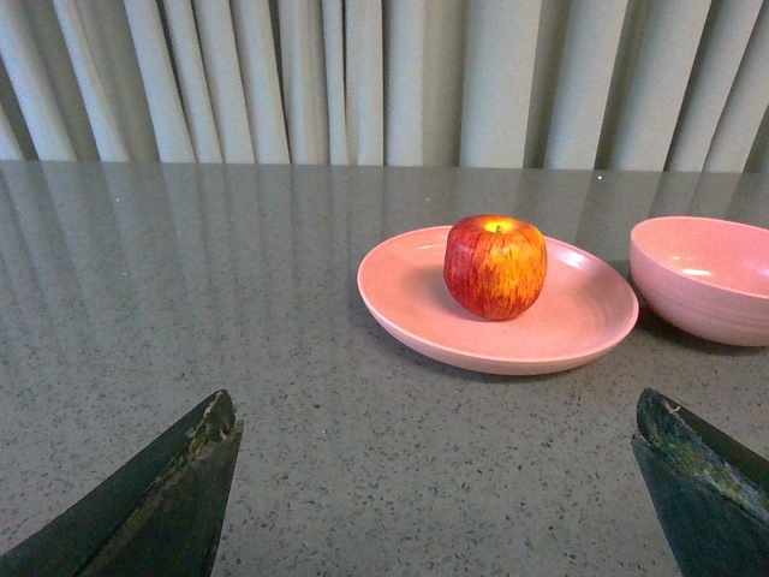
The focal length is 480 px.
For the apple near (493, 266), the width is 7 cm.
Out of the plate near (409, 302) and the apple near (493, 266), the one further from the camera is the plate.
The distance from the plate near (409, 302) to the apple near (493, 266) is 8 cm.
